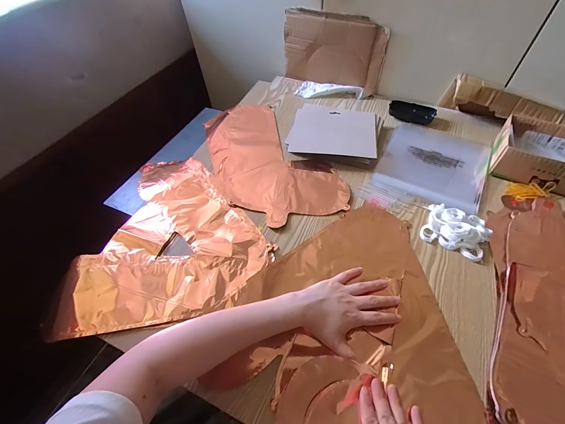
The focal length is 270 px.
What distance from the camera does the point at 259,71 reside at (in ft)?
4.395

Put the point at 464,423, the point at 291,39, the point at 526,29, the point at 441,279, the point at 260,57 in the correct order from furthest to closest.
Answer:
the point at 260,57 > the point at 291,39 > the point at 526,29 > the point at 441,279 > the point at 464,423

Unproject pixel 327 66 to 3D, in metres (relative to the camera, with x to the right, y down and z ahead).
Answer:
(0.131, -0.425, 0.793)

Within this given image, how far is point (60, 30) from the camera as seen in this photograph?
0.723 meters

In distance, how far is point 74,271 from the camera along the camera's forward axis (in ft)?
1.577

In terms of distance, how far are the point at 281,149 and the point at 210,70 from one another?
27.17 inches

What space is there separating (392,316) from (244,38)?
126.8cm

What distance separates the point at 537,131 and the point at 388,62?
0.376m

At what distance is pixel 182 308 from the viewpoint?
16.97 inches

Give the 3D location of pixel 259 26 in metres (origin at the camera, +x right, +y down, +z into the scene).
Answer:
(-0.102, -0.835, 1.224)

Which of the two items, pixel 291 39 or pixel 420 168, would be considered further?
pixel 291 39

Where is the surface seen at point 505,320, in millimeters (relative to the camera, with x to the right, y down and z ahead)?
(327, 159, 398)

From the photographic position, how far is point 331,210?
0.540 m

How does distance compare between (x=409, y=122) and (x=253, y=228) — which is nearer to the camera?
(x=253, y=228)

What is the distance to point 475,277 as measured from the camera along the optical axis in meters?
0.443

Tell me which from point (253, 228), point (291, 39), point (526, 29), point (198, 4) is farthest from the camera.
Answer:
point (198, 4)

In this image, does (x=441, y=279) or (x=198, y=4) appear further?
(x=198, y=4)

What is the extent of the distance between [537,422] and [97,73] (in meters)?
1.353

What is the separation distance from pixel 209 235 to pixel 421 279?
382mm

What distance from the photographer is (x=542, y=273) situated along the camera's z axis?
0.411 metres

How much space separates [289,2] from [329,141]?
100.5 cm

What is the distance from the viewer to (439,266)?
45.9 cm

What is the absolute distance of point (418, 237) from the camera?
49.3 cm
